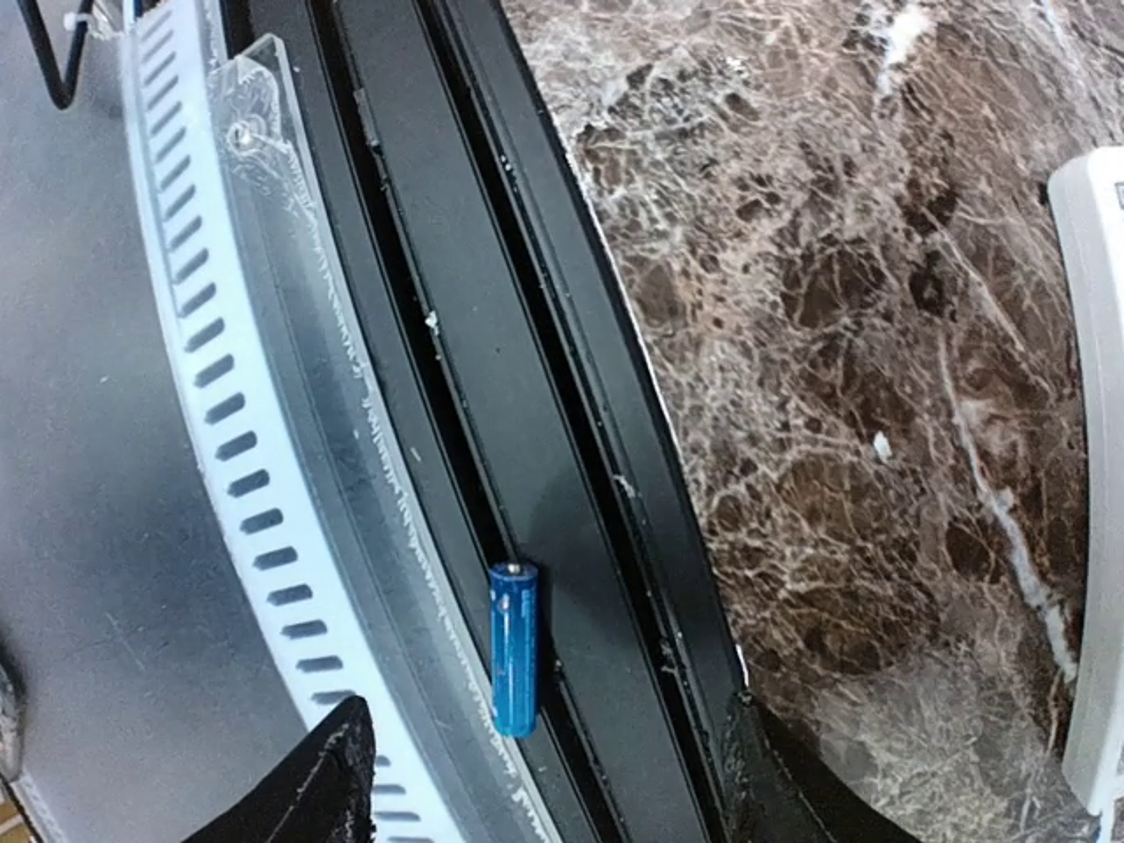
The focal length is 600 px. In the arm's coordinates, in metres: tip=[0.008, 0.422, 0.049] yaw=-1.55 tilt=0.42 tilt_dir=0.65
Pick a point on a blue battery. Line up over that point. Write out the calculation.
Blue battery: at (513, 578)
Spot straight below the gripper: (591, 635)
Offset right in the picture ≈ -0.017 m
Offset up in the picture ≈ 0.015 m
Picture right, in the arm's axes = (cos(yaw), sin(yaw)) = (cos(-1.55), sin(-1.55)) = (0.021, -1.000)
Picture up, in the arm's axes = (-sin(yaw), cos(yaw)) = (1.000, 0.021)
Move = offset right * picture right + offset up * picture up = -0.017 * (0.021, -1.000) + 0.015 * (1.000, 0.021) = (0.015, 0.017) m
Target = tip + move = (0.008, 0.422) + (0.015, 0.017) = (0.023, 0.439) m
Length of the move = sqrt(0.015^2 + 0.017^2) = 0.023 m
Lined up before moving (within 0.02 m)? 0.023 >= 0.02, so no
